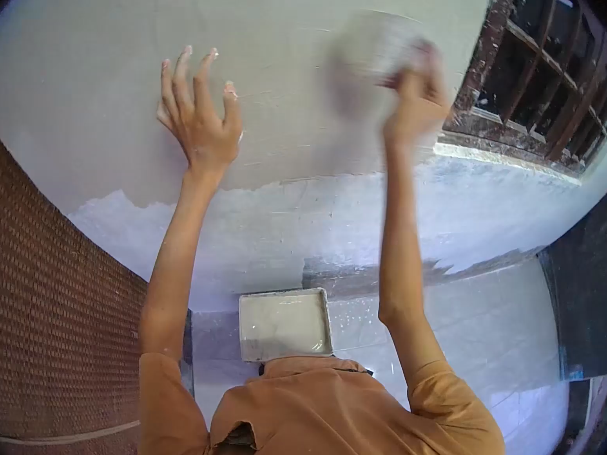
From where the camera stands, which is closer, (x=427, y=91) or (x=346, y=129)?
(x=427, y=91)

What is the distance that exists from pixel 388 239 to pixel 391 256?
0.024 metres

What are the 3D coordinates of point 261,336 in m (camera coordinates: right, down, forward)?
(-0.169, 0.436, 0.886)

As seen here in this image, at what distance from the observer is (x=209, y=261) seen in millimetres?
776

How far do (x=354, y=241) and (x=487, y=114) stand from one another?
0.531 m

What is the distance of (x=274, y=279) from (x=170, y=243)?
729 millimetres

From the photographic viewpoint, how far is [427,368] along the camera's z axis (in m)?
0.215

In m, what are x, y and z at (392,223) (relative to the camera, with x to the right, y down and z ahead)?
(0.116, -0.006, 0.300)

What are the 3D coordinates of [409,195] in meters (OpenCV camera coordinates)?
(0.128, -0.040, 0.269)

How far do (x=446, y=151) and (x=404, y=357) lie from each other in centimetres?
40.1

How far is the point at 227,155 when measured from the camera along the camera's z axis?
26.6 cm

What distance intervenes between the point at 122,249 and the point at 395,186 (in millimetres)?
696

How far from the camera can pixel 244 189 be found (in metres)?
0.477

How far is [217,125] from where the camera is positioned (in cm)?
24.0

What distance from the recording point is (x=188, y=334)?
1.287m

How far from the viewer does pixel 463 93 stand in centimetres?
32.6

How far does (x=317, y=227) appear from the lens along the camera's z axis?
63.8 cm

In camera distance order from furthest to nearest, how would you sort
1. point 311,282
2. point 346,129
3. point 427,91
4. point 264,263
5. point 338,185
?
point 311,282, point 264,263, point 338,185, point 346,129, point 427,91

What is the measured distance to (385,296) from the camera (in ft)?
1.059

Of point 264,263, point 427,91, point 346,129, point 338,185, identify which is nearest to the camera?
point 427,91

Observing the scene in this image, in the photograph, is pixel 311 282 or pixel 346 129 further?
pixel 311 282

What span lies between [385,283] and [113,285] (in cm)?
104.3

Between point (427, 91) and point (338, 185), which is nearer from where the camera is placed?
point (427, 91)
